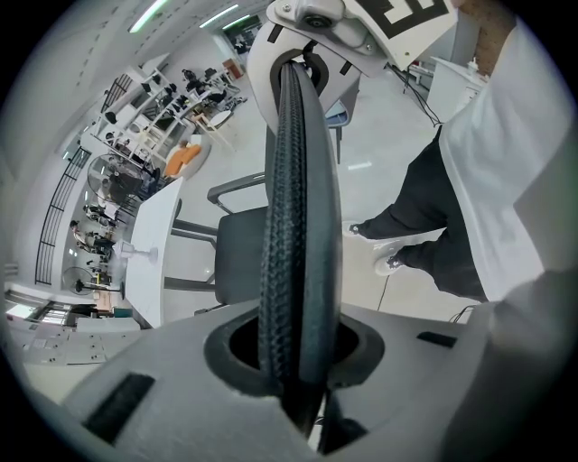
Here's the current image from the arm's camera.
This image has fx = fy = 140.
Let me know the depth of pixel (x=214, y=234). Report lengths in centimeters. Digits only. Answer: 89.2
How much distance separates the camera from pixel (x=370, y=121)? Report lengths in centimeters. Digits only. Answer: 113.8
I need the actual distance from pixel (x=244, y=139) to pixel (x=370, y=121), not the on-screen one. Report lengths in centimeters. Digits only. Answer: 166.8
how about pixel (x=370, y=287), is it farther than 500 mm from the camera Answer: yes
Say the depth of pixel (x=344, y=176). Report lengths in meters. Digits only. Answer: 1.087
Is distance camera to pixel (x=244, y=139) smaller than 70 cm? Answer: no
